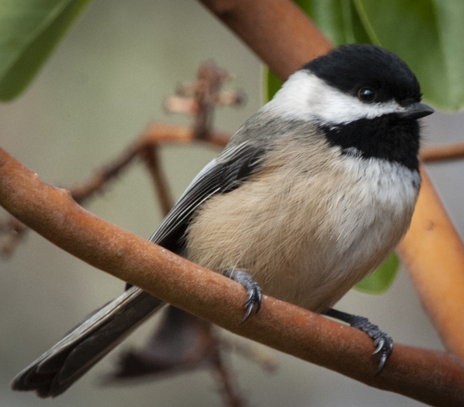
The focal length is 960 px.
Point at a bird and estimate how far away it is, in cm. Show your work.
Pixel: (284, 203)
Edges: (37, 394), (421, 96)
Apparent span = √((421 − 37)² + (394 − 96)²) = 486 px
True span ≈ 12.0 cm
Depth = focal length × true span / apparent span = 960 × 12.0 / 486 = 23.7 cm
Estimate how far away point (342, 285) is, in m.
0.244
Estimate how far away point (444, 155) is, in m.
0.261
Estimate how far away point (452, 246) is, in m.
0.229
